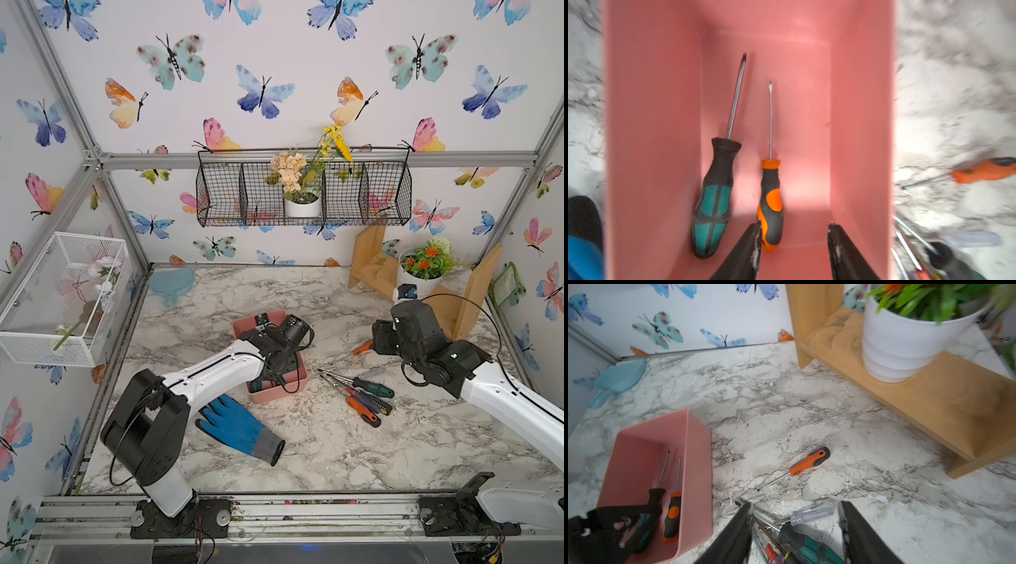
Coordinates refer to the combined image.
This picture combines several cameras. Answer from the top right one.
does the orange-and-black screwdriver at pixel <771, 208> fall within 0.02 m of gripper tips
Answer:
No.
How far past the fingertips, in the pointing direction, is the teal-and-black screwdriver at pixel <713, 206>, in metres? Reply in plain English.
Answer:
Around 0.033 m to go.
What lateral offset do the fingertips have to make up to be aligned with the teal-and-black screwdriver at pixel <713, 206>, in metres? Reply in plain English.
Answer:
Roughly 0.067 m to the left.
